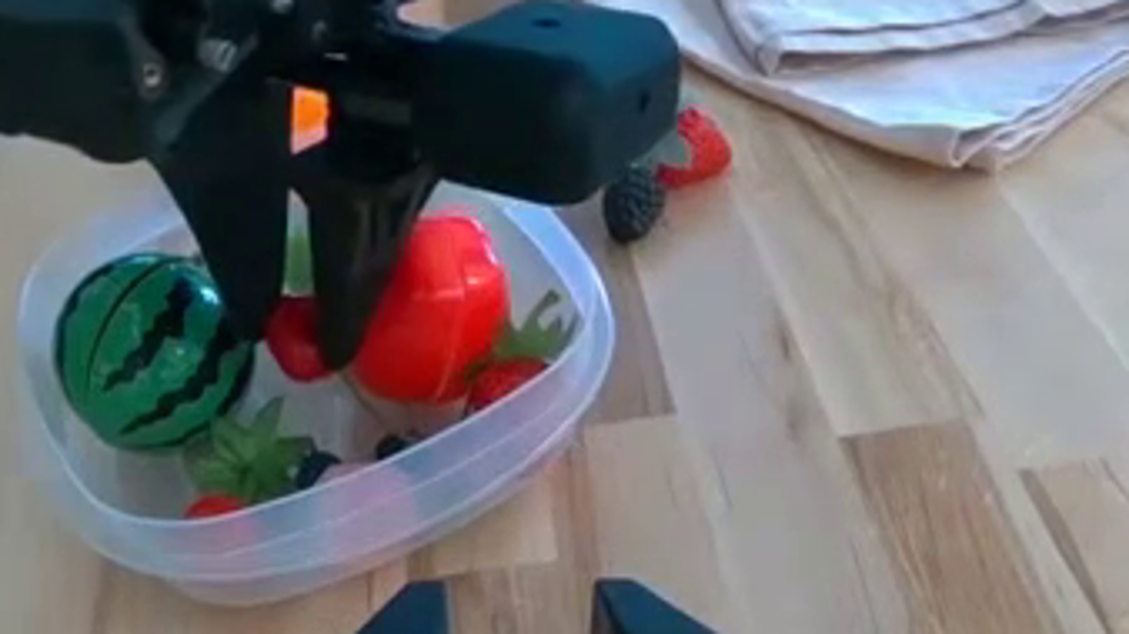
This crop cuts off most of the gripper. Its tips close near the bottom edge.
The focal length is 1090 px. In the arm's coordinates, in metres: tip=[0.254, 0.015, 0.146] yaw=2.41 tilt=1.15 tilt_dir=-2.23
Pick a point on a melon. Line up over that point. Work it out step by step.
Melon: at (145, 338)
Going straight down, the gripper lands: below the picture
Error right in the picture ≈ -0.107 m
Error up in the picture ≈ 0.171 m
Picture right, in the arm's axes = (cos(yaw), sin(yaw)) = (cos(2.41), sin(2.41)) = (-0.744, 0.668)
Picture up, in the arm's axes = (-sin(yaw), cos(yaw)) = (-0.668, -0.744)
Move = error right × picture right + error up × picture up = -0.107 × (-0.744, 0.668) + 0.171 × (-0.668, -0.744) = (-0.035, -0.199) m
Goal = tip + move = (0.254, 0.015) + (-0.035, -0.199) = (0.219, -0.184) m
Length of the move = √((-0.035)² + (-0.199)²) = 0.202 m
Lined up before the move (within 0.02 m)? 0.202 ≥ 0.02, so no
